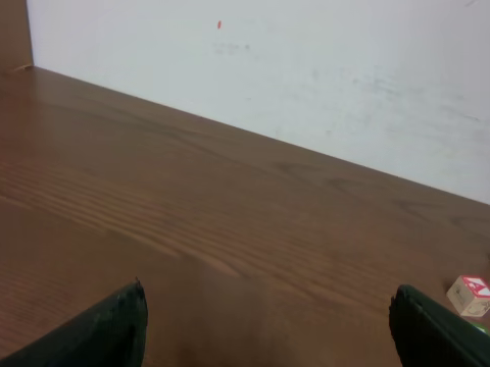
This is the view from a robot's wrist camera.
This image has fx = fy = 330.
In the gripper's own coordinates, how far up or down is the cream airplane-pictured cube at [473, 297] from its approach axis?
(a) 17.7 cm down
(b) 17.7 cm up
(a) 17.7 cm down
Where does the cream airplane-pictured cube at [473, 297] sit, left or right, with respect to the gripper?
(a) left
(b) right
(b) right
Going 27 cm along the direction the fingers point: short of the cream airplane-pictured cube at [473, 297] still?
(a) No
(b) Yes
(a) No
